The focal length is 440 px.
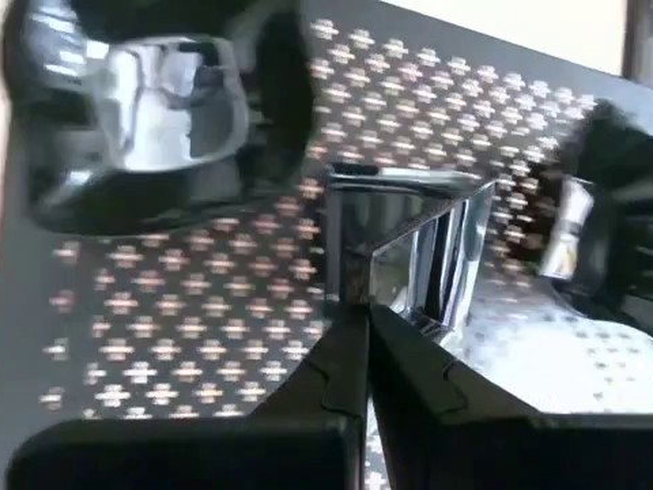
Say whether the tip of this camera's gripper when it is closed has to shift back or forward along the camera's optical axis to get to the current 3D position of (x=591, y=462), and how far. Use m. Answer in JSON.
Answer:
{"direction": "back", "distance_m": 0.073}

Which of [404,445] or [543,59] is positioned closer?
[404,445]

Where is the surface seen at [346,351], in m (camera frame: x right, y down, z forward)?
(0.004, 0.019, 0.078)

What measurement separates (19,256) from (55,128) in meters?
0.044

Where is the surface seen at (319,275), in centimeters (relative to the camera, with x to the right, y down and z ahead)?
(-0.3, 1.2, 17.7)

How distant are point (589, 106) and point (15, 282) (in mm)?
267

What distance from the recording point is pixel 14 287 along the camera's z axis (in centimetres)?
14.0

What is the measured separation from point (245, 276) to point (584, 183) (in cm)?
17.6

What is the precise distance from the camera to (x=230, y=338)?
0.164 metres

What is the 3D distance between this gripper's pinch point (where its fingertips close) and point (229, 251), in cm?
7.5

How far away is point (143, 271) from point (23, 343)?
4.2cm

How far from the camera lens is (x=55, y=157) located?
0.130m

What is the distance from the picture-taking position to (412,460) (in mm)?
68

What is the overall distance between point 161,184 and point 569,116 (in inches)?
7.93

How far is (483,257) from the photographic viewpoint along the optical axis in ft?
0.671

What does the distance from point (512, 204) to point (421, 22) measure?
9.4 centimetres

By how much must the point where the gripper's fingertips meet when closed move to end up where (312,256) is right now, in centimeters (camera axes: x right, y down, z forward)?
(-1.7, -1.4, 6.7)

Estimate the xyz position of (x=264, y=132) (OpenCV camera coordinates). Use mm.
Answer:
(-21, -38, 151)

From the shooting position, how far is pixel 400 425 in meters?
0.074

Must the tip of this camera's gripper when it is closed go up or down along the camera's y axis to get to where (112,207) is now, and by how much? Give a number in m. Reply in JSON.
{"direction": "up", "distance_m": 0.030}

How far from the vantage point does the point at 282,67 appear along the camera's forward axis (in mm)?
150

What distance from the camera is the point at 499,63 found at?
0.685 ft

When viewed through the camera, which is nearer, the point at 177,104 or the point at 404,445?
the point at 404,445

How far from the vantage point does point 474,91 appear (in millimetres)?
204

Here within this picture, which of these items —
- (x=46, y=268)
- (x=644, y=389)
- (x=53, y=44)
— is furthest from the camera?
(x=644, y=389)

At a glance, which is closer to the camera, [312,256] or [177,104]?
[177,104]

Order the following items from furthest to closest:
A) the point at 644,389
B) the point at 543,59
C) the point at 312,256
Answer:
1. the point at 644,389
2. the point at 543,59
3. the point at 312,256
